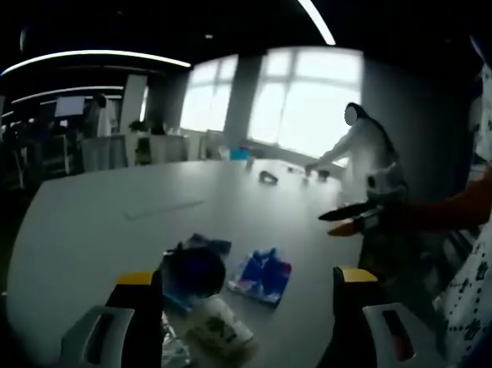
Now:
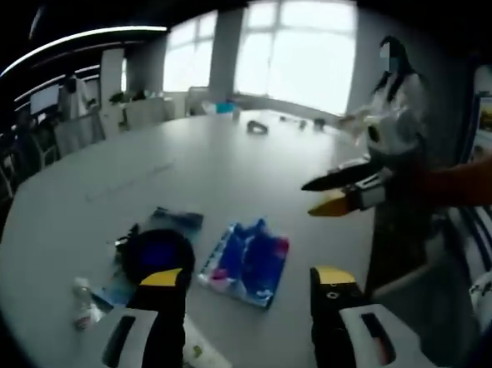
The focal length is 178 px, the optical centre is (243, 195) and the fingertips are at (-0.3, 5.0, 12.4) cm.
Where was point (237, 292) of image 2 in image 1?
[256, 293]
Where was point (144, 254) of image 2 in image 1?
[187, 264]
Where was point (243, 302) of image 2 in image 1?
[259, 300]
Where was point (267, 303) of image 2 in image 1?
[276, 302]
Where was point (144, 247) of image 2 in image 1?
[187, 259]
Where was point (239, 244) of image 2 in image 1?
[256, 264]
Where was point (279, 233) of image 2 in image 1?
[285, 260]
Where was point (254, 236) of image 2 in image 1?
[268, 258]
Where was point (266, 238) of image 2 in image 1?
[276, 262]
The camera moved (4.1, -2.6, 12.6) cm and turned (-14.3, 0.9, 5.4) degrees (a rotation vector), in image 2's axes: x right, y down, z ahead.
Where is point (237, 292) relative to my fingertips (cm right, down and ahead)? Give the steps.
Match in image 1: (256, 293)
Lens distortion: large, but it mostly cancels out here
With the camera's turn undone = (256, 293) rotated by (14.3, -0.9, -5.4) degrees = (258, 240)
Disparity in y = 240 − 292 = -52 px
Pixels from centre = 240 − 195 = 45 px
Depth = (focal length × move down − pixels from centre × move ahead) / disparity = (178 × (-2.6) − 45 × 12.6) / (-52) = (-462.8 − 567) / (-52) = -1029.8 / (-52) = 19.8 cm
Right of the camera ≈ -0.6 cm
Down from the camera ≈ 12.0 cm
Offset = (right, down, depth) − fingertips = (-0.6, 12.0, 19.8) − (-0.3, 5.0, 12.4) = (-0.3, 7.0, 7.4) cm
Would the fingertips close on that exact spot? no
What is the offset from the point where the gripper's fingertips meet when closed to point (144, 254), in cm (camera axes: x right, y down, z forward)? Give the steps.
Match in image 1: (187, 264)
Lens distortion: too large to triangulate
Depth by eye ≈ 22.6 cm
Right of the camera ≈ -14.8 cm
Down from the camera ≈ 8.8 cm
Offset = (right, down, depth) − fingertips = (-14.8, 8.8, 22.6) − (-0.3, 5.0, 12.4) = (-14.5, 3.8, 10.2) cm
Would the fingertips close on that exact spot? no
